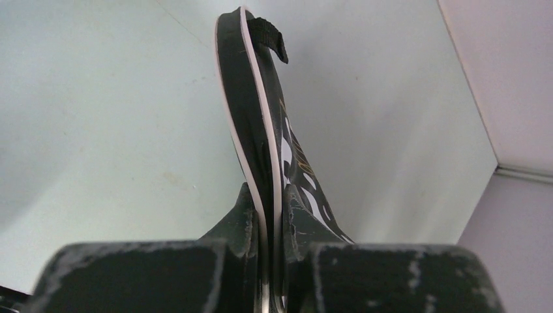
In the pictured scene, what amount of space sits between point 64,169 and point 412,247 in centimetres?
32.2

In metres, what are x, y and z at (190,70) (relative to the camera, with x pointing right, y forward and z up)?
(-0.098, 0.313, 0.097)

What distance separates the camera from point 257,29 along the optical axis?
0.462ft

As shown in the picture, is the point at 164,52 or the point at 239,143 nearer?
the point at 239,143

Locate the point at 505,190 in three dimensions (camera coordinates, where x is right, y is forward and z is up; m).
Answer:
(0.656, 0.801, -0.095)

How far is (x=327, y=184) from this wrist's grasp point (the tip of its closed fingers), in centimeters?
31.5

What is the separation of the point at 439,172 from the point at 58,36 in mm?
696

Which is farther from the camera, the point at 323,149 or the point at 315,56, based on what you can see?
the point at 323,149

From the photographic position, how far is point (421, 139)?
0.574 meters

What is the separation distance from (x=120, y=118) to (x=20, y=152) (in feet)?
0.283

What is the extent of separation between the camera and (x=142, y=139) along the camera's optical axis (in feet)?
0.980

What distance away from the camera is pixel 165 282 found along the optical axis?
0.031m

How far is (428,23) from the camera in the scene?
20.69 inches

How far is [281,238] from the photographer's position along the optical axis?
0.097m

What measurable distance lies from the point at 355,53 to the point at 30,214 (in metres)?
0.452

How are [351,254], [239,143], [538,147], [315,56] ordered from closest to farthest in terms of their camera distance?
1. [351,254]
2. [239,143]
3. [315,56]
4. [538,147]

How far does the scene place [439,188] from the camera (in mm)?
644

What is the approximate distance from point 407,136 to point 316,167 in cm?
23.0

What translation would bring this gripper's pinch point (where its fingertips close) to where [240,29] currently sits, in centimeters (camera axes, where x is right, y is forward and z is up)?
(-1.2, -4.0, 6.8)

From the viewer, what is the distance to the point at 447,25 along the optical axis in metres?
0.560

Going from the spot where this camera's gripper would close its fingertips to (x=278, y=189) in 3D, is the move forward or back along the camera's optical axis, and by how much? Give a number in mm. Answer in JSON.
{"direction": "back", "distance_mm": 49}

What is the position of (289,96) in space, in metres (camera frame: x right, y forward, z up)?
(0.016, 0.388, 0.084)

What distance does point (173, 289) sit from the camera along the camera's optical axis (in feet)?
0.102

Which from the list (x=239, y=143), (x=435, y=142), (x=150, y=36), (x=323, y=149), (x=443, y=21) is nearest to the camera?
(x=239, y=143)

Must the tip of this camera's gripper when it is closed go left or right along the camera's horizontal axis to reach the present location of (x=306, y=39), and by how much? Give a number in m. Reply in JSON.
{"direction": "right", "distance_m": 0.041}

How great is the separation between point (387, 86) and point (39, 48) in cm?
47.4

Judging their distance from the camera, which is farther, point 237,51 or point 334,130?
point 334,130
